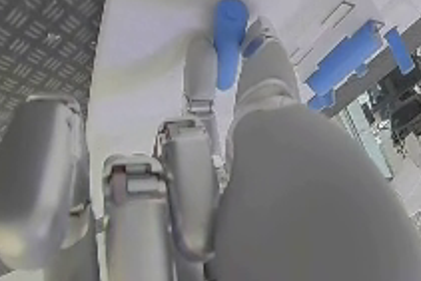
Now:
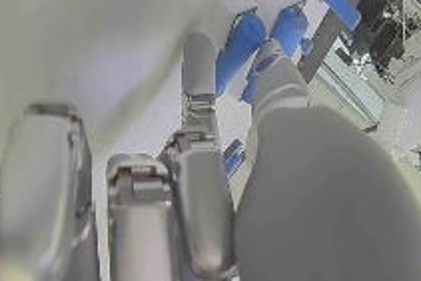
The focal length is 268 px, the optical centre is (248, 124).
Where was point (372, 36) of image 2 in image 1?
[397, 104]
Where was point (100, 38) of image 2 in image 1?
out of view
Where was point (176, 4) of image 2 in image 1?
out of view
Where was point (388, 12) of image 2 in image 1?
[419, 88]
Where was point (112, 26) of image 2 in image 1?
out of view
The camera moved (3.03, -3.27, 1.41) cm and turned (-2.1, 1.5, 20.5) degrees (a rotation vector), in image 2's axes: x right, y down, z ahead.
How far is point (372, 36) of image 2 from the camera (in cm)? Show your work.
In image 1: (397, 104)
Lens distortion: too large to triangulate
Depth by eye ≈ 160.8 cm
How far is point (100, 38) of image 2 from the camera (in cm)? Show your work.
In image 1: out of view, so can't triangulate
Depth by eye ≈ 8.1 cm
